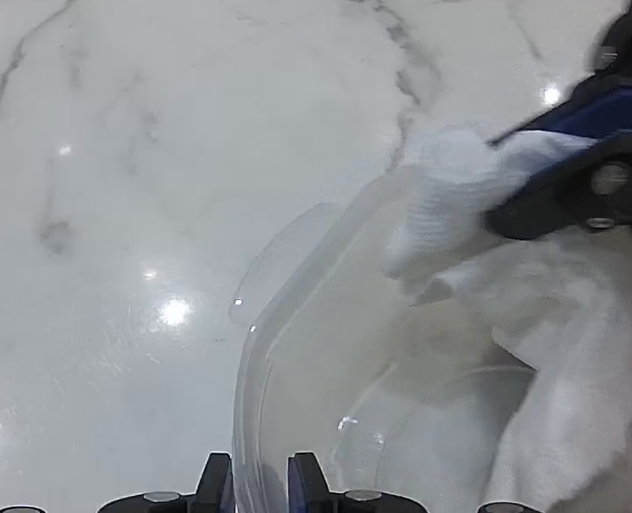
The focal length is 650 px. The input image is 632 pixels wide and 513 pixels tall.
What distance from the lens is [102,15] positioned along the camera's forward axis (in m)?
0.373

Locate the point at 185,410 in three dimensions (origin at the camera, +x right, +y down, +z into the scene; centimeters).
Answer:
(-4.4, 5.3, 21.4)

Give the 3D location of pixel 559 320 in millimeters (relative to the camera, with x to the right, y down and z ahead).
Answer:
(65, 16, 163)

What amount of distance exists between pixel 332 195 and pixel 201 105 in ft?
0.291

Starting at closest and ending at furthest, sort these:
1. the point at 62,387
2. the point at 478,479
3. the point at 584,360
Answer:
the point at 584,360
the point at 478,479
the point at 62,387

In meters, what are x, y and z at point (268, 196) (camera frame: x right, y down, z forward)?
(-0.020, -0.025, 0.271)

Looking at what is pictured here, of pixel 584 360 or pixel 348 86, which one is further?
pixel 348 86

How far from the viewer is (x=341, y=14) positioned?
0.353 metres

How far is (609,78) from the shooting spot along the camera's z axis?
0.442 feet

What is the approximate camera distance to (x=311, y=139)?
11.44 inches

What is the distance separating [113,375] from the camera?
224mm

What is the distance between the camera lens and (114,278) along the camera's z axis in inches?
9.82

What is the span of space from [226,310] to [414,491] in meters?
0.096

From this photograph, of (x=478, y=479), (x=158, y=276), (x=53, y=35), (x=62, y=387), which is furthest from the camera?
(x=53, y=35)

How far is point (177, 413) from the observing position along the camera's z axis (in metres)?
0.214

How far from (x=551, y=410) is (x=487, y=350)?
61 millimetres

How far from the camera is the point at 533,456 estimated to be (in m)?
0.154

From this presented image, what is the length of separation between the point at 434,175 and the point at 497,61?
19.6 cm

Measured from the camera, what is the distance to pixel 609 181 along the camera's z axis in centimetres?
12.7

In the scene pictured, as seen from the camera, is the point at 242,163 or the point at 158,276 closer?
the point at 158,276

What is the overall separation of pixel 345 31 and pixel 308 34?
2.0 cm

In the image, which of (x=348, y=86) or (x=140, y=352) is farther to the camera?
(x=348, y=86)

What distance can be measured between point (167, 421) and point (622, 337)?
5.80 inches
